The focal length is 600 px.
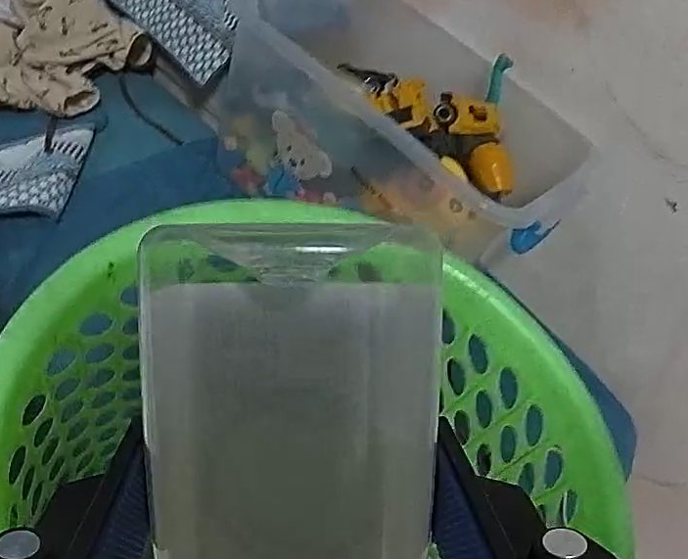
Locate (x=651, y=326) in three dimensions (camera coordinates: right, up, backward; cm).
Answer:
(44.2, -6.6, -78.4)

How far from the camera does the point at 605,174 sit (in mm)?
759

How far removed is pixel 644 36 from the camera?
25.74 inches

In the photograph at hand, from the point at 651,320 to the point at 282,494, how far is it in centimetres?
81.6

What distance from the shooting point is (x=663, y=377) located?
2.608 feet

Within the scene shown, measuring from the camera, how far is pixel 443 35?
819 millimetres

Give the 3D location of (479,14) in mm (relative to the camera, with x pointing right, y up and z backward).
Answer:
(198, 374, -785)

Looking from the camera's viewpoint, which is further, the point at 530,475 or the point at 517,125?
the point at 517,125

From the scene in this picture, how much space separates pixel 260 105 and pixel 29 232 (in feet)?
1.04

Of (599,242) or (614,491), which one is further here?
(599,242)

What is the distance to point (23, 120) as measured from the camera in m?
0.73

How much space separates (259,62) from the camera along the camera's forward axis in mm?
683

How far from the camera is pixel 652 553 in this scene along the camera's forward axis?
0.89 metres

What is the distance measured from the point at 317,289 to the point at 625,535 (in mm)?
211

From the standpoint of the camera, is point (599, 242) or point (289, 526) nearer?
point (289, 526)

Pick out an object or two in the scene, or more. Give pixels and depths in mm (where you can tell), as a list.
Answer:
- clear plastic bottle (289, 445)
- green perforated basket (15, 396): 177 mm

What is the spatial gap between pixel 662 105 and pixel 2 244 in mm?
814

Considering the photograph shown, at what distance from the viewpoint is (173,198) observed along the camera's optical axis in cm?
74.9
